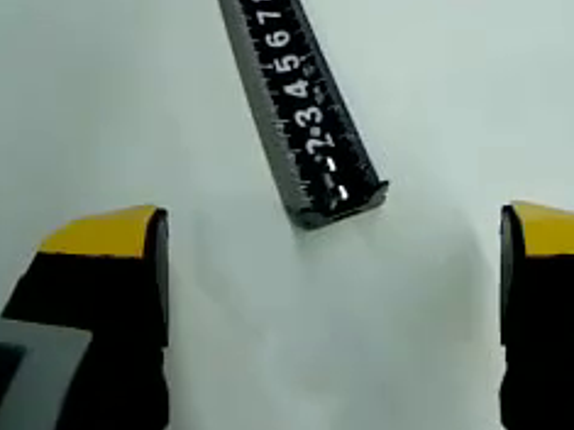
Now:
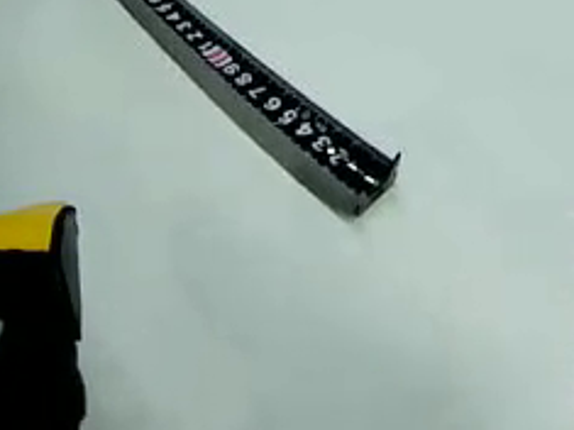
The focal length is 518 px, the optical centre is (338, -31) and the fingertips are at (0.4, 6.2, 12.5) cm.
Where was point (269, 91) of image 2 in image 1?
[282, 21]
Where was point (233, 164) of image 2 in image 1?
[210, 99]
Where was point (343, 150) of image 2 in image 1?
[329, 137]
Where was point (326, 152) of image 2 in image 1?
[307, 131]
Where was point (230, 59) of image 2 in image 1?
out of view
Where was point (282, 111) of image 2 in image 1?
[283, 53]
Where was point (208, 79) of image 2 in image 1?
out of view
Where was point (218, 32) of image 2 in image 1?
out of view
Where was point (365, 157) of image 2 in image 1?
[351, 160]
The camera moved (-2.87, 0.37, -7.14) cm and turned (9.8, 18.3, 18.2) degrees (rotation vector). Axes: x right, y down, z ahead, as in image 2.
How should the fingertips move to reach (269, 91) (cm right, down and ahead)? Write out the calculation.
Same point in image 1: (282, 21)
Lens distortion: small
Corrected for the turn = (282, 21) rotated by (-9.8, -18.3, -18.2) degrees = (137, 166)
Shift in x = 137 - 269 = -132 px
Pixels from centre = 137 - 338 = -201 px
Depth = (focal length * move right - pixels from centre * move ahead) / shift = (518 * (-2.87) - (-201) * (-7.14)) / (-132) = (-1486.66 - 1435.14) / (-132) = -2921.8 / (-132) = 22.1 cm
Right of the camera: about -3.0 cm
Down from the camera: about 5.4 cm
Offset = (right, down, depth) - fingertips = (-3.0, 5.4, 22.1) - (0.4, 6.2, 12.5) = (-3.4, -0.8, 9.6) cm
Would closing now pinch that exact spot? no
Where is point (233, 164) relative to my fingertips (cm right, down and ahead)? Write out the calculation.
Same point in image 1: (210, 99)
Lens distortion: noticeable, but triangulation still works here
Corrected for the turn = (210, 99) rotated by (-9.8, -18.3, -18.2) degrees = (74, 295)
Shift in x = 74 - 233 = -159 px
Pixels from centre = 74 - 338 = -264 px
Depth = (focal length * move right - pixels from centre * move ahead) / shift = (518 * (-2.87) - (-264) * (-7.14)) / (-159) = (-1486.66 - 1884.96) / (-159) = -3371.62 / (-159) = 21.2 cm
Right of the camera: about -4.6 cm
Down from the camera: about 8.6 cm
Offset = (right, down, depth) - fingertips = (-4.6, 8.6, 21.2) - (0.4, 6.2, 12.5) = (-5.0, 2.4, 8.7) cm
Would closing now pinch that exact spot? no
